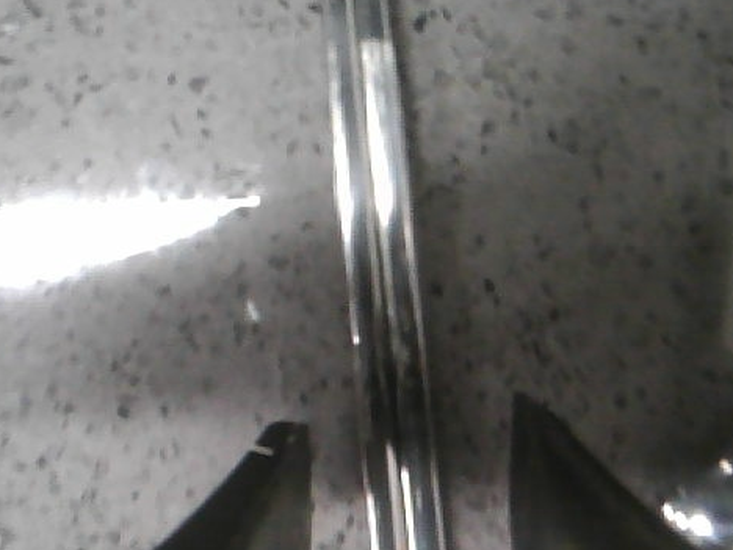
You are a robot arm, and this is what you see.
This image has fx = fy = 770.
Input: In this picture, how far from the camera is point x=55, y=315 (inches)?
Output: Approx. 5.0 in.
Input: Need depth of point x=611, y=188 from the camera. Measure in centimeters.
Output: Approx. 12.4 cm.
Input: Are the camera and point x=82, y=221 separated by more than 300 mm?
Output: No.
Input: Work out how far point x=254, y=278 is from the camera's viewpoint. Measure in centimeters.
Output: Approx. 12.6 cm.
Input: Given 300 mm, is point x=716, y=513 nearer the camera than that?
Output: Yes.
